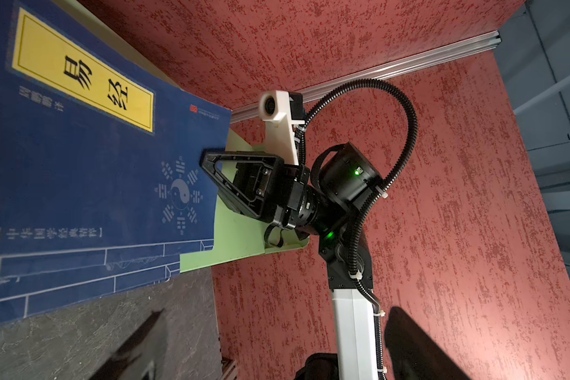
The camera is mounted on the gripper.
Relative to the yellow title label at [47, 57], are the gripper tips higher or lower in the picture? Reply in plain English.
The gripper tips are lower in the picture.
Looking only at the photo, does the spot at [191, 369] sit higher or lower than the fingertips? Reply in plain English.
The spot at [191, 369] is lower in the photo.
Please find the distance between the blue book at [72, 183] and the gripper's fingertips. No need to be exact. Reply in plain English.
The separation between the fingertips and the blue book at [72, 183] measures 12cm.
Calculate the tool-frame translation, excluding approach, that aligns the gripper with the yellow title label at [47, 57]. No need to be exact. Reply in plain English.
The in-plane displacement from the gripper axis to the yellow title label at [47, 57] amounts to 11cm to the left and 7cm up.
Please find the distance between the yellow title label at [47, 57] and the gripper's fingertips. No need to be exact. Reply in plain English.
The separation between the fingertips and the yellow title label at [47, 57] measures 16cm.
